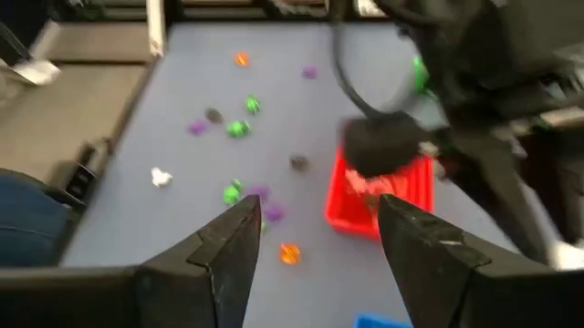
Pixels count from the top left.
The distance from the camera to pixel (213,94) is 516 millimeters.
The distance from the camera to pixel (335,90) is 510 millimeters.
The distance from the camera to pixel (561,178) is 159 millimeters.
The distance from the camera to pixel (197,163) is 438 millimeters.
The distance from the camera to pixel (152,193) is 412 millimeters.
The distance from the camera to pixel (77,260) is 363 millimeters.
